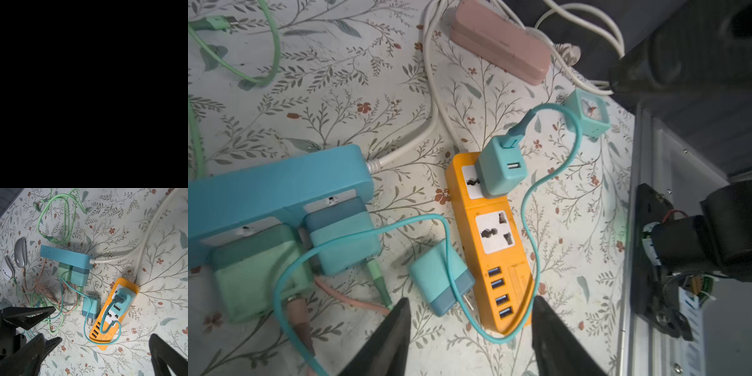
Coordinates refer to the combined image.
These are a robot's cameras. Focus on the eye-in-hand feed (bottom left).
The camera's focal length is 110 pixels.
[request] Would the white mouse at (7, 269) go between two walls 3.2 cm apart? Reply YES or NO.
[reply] NO
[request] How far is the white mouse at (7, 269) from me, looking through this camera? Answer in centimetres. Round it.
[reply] Approx. 45 cm
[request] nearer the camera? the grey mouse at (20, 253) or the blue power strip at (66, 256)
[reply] The blue power strip
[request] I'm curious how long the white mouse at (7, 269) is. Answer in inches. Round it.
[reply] Approx. 4 in
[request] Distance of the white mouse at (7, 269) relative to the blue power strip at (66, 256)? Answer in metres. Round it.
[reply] Approx. 0.36 m
